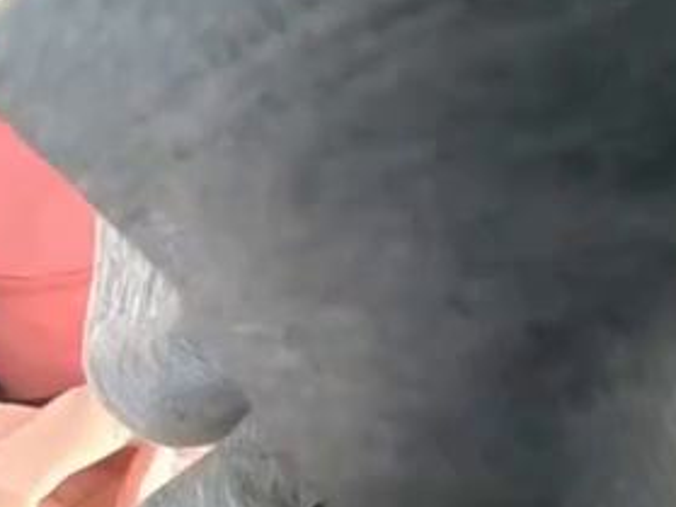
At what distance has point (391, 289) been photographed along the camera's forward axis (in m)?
0.07

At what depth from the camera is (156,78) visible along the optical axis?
76mm

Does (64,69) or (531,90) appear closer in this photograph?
(531,90)

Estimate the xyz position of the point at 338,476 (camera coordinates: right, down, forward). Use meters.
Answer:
(0.000, 0.021, 0.073)

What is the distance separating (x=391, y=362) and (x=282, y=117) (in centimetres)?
2.4

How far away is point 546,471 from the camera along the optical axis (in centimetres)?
6.3

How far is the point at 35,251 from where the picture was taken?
284mm

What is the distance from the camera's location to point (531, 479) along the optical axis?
0.06 m

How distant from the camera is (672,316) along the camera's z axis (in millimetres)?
59

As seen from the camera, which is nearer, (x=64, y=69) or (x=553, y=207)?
(x=553, y=207)

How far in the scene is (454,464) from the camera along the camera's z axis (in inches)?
2.63

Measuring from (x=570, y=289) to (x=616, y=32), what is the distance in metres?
0.02

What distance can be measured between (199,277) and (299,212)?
0.61 inches

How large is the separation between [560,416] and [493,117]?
2.5 centimetres

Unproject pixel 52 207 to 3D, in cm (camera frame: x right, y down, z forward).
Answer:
(-10.1, -1.6, 28.6)

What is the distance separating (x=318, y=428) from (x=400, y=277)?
1.8 cm

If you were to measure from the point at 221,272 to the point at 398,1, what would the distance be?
0.03m

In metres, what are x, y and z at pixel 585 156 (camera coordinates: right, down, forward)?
(0.019, -0.007, 0.059)

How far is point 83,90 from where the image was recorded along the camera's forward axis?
81mm

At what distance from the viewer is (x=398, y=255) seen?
6.7 cm
